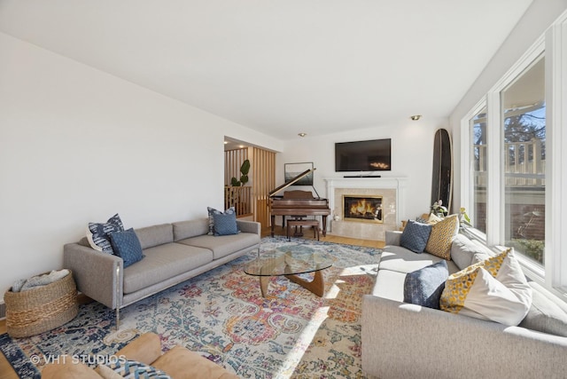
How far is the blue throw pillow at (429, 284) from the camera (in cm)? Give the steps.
Edges: (438, 261), (438, 309)
Physical size ~ 27.6 cm
Size in pixels = 309 - 261 = 48 px
Focal length ~ 220 px
Depth = focal length * physical size / size in pixels = 220 * 27.6 / 48 = 126.5 cm
